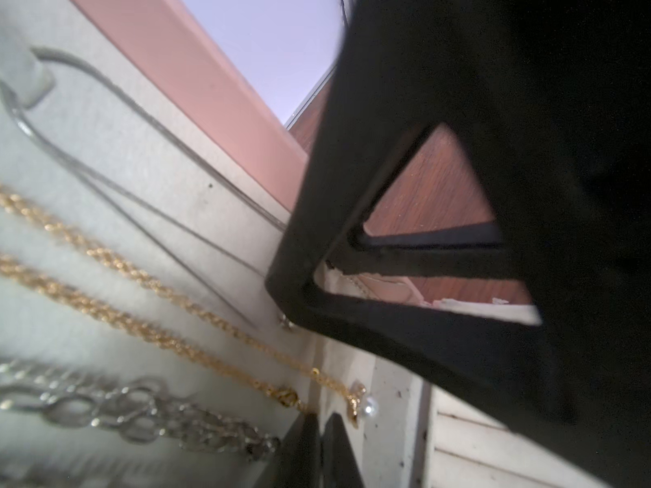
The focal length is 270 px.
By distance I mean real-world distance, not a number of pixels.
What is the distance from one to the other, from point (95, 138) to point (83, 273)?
2.9 centimetres

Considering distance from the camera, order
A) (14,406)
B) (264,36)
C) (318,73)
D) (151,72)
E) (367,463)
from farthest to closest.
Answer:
(318,73), (264,36), (367,463), (151,72), (14,406)

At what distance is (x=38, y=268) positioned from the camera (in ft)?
0.18

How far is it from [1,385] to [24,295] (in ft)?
0.05

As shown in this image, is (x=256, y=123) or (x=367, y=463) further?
(x=367, y=463)

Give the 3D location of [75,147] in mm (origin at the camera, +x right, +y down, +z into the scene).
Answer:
(-56, -20, 61)

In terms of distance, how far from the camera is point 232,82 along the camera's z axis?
79 millimetres

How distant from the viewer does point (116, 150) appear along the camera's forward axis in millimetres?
65

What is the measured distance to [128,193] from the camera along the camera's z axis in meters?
0.07

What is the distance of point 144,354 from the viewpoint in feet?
0.21

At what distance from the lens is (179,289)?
0.07 metres

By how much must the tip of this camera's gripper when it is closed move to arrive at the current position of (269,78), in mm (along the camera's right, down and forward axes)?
(-86, -295, 346)

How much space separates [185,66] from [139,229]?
0.04 metres

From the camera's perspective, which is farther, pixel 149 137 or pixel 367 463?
pixel 367 463

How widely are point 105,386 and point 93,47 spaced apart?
7.2cm

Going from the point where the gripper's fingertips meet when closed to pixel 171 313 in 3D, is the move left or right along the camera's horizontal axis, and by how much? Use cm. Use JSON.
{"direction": "left", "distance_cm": 3.8}

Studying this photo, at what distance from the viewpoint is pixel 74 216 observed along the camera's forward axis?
2.35 inches

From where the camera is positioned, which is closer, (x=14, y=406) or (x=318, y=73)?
(x=14, y=406)

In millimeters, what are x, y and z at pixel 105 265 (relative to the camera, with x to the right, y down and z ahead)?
(-51, 5, 62)

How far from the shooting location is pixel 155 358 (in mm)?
67

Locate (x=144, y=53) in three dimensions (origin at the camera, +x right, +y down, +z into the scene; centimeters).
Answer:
(-4.4, -4.3, 6.8)

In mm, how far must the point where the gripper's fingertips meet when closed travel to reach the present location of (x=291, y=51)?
500

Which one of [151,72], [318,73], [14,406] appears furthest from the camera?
[318,73]

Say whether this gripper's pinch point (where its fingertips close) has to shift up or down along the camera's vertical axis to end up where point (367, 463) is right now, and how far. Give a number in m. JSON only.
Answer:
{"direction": "down", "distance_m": 0.036}

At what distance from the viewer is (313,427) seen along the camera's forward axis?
8.0 cm

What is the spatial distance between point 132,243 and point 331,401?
84 millimetres
